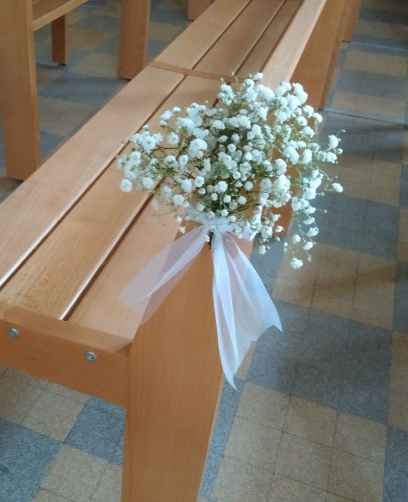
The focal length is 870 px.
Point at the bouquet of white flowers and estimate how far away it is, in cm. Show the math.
Position in the image: (239, 162)
Edge pixels: (123, 155), (334, 162)
Apparent span = √((334 - 123)² + (162 - 155)²) = 211 px
Physical span ≈ 29.0 cm
Distance from the camera = focal length · physical span / apparent span = 870 · 29.0 / 211 = 119.6 cm
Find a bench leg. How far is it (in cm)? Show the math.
Position in the image: (59, 40)
Edge pixels: (59, 17), (60, 64)
Apparent span = √((60 - 59)² + (64 - 17)²) = 47 px
Physical span ≈ 18.6 cm
Distance from the camera = focal length · physical span / apparent span = 870 · 18.6 / 47 = 344.3 cm
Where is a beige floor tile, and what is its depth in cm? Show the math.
Position in the image: (53, 416)
Edge pixels: (23, 420), (80, 411)
Apparent span = √((80 - 23)² + (420 - 411)²) = 58 px
Physical span ≈ 12.7 cm
Distance from the camera = focal length · physical span / apparent span = 870 · 12.7 / 58 = 190.5 cm
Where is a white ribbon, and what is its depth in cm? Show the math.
Position in the image: (227, 288)
Edge pixels: (165, 248), (280, 330)
Apparent span = √((280 - 165)² + (330 - 248)²) = 141 px
Physical span ≈ 20.8 cm
Distance from the camera = focal length · physical span / apparent span = 870 · 20.8 / 141 = 128.3 cm
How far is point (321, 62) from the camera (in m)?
2.43
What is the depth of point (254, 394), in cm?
202.5
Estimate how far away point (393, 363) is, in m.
2.17
